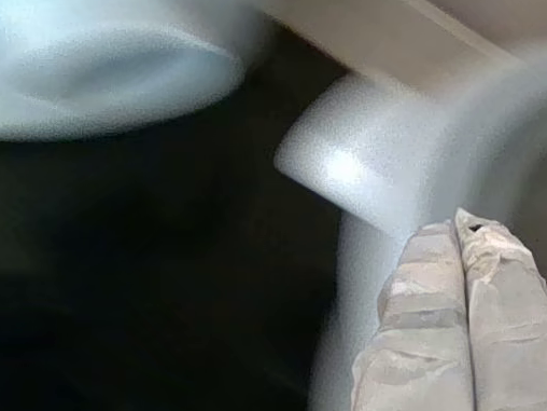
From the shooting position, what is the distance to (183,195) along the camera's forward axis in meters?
0.38

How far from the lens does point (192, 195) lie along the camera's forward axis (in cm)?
38.3

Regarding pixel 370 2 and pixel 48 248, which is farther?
pixel 370 2

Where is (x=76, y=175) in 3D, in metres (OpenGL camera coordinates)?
(-0.097, 0.014, -0.379)

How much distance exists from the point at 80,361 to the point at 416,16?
31.6 cm

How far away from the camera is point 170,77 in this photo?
14.57 inches

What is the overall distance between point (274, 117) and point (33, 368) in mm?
199

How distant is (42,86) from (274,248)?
129 millimetres

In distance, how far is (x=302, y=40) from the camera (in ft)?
1.52

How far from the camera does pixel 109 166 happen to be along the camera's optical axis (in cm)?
38.6

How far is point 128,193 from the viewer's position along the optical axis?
1.234 ft

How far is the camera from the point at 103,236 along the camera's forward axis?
14.03 inches

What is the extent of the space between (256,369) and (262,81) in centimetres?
19.8

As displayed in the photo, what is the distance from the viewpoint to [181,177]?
1.279 ft

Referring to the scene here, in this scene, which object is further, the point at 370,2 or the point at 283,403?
the point at 370,2

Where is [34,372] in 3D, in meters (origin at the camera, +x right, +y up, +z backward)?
(-0.098, -0.070, -0.307)

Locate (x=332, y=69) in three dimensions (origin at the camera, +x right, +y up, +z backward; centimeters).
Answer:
(4.0, 8.8, -46.4)

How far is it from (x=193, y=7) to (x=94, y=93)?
67 millimetres

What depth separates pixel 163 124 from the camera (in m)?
0.41

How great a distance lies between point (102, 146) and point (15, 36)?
0.09m
